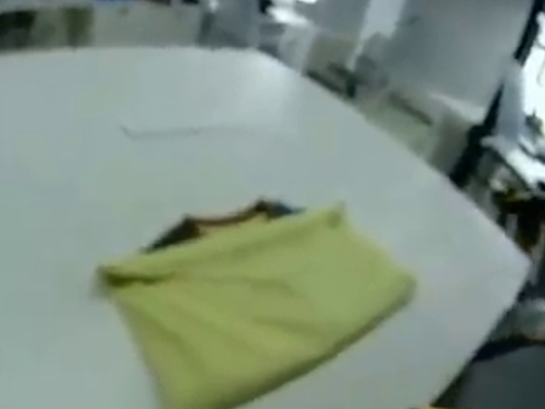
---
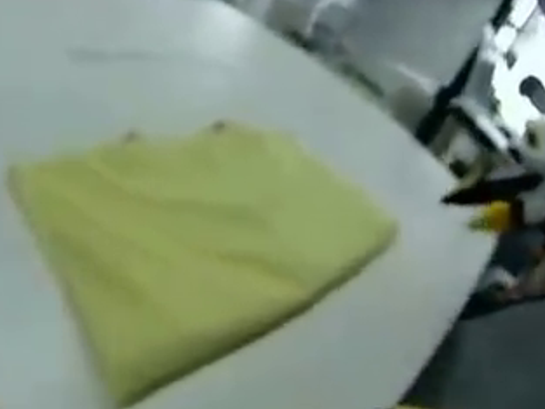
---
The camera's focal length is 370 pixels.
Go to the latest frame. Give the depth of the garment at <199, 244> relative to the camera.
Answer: About 280 millimetres
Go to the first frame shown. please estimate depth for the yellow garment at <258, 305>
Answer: About 374 millimetres
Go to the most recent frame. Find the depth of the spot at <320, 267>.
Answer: About 332 millimetres
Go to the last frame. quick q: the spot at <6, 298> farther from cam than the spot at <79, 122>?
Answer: Nope
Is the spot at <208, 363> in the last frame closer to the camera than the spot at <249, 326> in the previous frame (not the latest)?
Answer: Yep
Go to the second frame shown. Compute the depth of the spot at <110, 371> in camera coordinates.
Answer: About 175 millimetres
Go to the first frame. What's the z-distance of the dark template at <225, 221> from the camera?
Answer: About 471 millimetres
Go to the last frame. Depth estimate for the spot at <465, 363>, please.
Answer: About 350 millimetres
